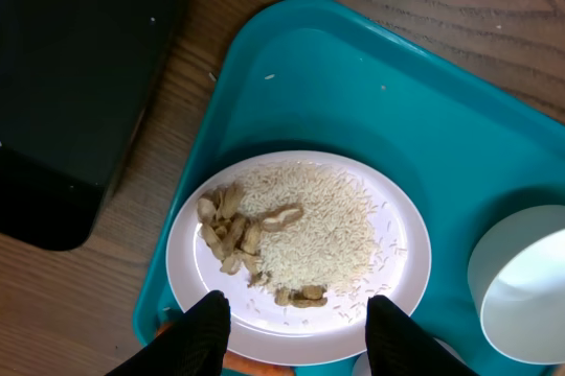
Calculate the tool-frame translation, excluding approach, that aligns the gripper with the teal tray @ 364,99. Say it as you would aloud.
right by forty-one millimetres and up by twenty-nine millimetres
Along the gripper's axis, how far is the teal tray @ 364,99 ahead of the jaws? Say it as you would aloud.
one hundred forty-one millimetres
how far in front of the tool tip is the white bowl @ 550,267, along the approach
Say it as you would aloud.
one hundred thirty-eight millimetres
